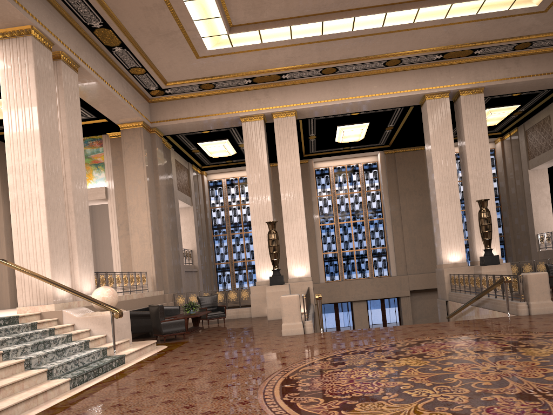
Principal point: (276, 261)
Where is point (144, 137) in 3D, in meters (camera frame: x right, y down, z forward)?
(-4.11, -3.88, 14.82)

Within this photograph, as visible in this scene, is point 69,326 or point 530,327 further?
point 69,326

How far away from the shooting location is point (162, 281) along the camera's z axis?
601 inches

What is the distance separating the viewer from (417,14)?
11.7 meters

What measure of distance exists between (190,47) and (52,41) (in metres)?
3.71

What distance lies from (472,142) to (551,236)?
705 cm

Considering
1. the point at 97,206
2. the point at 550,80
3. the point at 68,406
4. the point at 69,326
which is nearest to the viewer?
the point at 68,406

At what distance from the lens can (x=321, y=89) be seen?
14.8m

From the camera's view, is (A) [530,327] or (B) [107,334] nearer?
(A) [530,327]

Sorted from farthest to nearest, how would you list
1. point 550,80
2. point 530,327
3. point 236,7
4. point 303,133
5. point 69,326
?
point 303,133, point 550,80, point 236,7, point 69,326, point 530,327

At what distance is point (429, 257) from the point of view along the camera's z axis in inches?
833

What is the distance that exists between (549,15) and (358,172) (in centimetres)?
1050

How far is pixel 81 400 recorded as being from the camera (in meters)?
5.57

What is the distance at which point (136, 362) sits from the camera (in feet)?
26.2

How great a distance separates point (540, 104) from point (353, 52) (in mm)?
8219

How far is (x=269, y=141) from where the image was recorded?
1825 cm

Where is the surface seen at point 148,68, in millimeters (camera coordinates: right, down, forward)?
(-3514, -5328, 13089)

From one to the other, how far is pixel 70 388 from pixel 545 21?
14361mm

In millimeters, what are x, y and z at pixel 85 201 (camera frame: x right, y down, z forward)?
(-4223, -1330, 10495)

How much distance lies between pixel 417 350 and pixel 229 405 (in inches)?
126

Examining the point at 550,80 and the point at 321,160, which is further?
the point at 321,160

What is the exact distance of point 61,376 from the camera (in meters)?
6.40

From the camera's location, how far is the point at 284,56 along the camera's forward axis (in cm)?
1332
